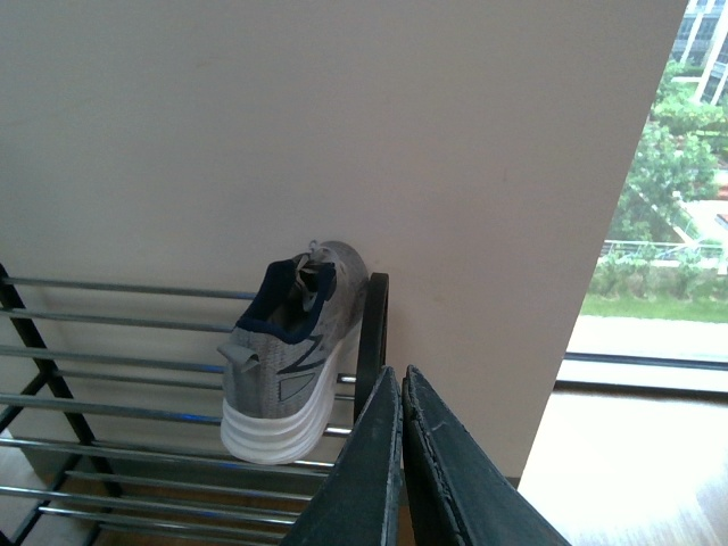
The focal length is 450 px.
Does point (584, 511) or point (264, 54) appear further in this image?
point (584, 511)

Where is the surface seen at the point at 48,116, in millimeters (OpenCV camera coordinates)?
(-328, -168, 465)

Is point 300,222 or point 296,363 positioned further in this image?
point 300,222

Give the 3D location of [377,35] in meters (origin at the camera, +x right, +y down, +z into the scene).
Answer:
(0.011, -0.215, 0.399)

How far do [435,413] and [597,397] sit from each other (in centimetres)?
105.7

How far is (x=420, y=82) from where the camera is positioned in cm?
41.7

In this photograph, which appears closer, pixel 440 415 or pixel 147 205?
pixel 440 415

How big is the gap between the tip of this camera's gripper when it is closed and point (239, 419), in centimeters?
23.7

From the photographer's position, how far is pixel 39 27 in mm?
420

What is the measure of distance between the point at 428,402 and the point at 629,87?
44.1 cm

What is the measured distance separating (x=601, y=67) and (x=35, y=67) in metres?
0.534

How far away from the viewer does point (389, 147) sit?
0.451 m

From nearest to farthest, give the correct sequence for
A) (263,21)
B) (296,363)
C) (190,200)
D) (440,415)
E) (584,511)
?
1. (440,415)
2. (296,363)
3. (263,21)
4. (190,200)
5. (584,511)

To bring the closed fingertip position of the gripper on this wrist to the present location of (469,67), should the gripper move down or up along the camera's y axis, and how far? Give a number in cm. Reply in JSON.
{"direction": "up", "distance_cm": 21.3}

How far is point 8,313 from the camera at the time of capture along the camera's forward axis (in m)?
0.582

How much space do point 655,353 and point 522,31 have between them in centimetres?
92.5

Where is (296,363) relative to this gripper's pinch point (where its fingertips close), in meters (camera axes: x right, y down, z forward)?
(-0.053, 0.034, 0.202)

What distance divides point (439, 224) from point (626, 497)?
682 mm

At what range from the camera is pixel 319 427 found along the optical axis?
348mm

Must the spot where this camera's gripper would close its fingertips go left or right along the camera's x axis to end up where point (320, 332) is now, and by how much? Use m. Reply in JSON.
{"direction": "left", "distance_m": 0.039}

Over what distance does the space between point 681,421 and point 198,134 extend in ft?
3.458

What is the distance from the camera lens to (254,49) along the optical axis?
413 millimetres

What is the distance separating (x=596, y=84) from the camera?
1.335 feet

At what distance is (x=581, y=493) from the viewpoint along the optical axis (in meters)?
0.818

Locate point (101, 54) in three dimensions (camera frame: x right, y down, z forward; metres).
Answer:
(-0.250, -0.214, 0.427)

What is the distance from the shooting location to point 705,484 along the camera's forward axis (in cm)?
83.4

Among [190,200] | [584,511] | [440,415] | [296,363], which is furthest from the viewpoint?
[584,511]
